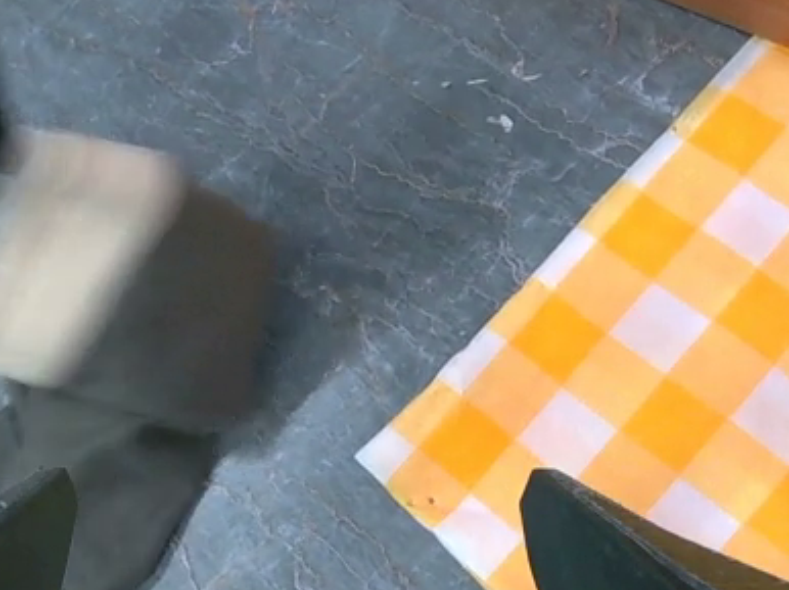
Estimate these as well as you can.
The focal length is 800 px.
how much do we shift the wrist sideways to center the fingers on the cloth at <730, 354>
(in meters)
Maybe 0.155 meters to the right.
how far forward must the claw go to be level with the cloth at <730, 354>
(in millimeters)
Estimated 112 millimeters.
